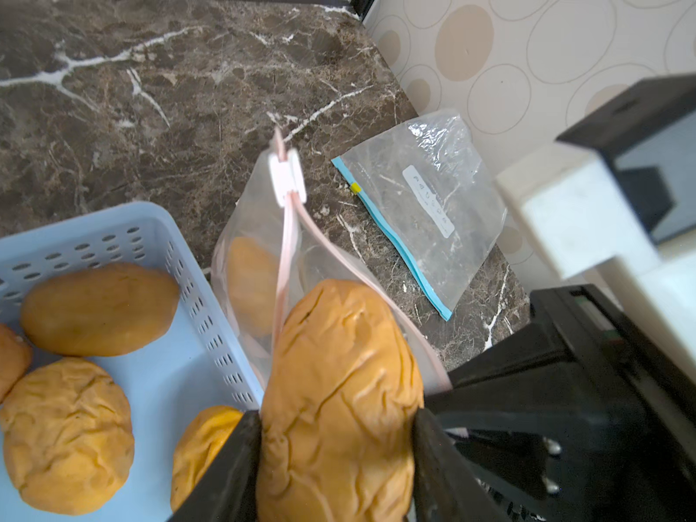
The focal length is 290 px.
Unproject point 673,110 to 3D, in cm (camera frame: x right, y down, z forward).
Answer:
(6.8, -3.0, 6.5)

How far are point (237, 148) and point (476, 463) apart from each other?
346mm

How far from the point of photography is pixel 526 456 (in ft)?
0.432

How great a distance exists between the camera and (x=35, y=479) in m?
0.157

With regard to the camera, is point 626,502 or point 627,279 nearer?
point 627,279

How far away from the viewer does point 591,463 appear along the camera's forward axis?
0.101 meters

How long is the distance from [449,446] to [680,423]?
7.5 centimetres

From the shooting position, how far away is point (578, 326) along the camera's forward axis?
4.84 inches

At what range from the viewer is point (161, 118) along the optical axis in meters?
0.301

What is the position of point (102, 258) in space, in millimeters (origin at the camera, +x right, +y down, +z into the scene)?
(-176, -2, 201)

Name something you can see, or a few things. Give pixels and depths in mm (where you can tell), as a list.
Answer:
- slider [287,179]
- basket [201,300]: 205 mm
- bag [245,252]

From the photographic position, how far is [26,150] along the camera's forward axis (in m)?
0.233

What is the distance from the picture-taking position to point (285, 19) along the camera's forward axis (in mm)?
448

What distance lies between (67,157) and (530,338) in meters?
0.366

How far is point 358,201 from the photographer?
41.2 cm

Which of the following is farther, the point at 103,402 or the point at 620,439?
the point at 103,402

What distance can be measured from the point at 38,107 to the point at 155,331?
0.224 meters

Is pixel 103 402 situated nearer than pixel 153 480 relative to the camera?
Yes
